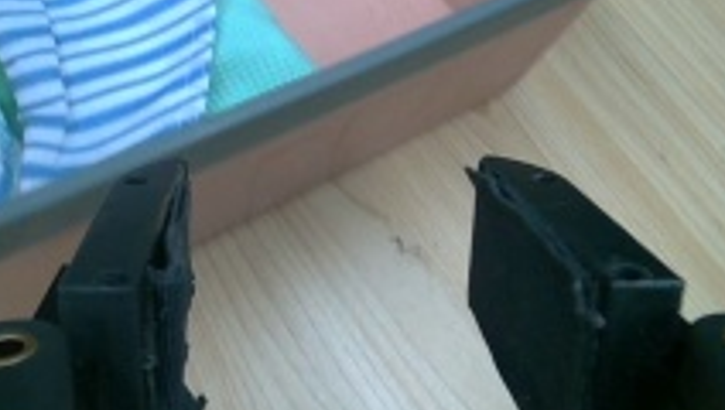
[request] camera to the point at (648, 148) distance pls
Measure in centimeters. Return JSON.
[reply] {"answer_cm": 30.7}
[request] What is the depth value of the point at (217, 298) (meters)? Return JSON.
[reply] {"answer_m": 0.229}
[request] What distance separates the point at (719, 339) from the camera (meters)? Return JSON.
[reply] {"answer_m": 0.073}
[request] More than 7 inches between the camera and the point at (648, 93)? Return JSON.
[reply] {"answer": true}
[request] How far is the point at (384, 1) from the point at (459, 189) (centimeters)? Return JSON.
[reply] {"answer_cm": 8.4}
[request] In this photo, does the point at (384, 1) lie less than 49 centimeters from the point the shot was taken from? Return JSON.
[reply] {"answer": true}
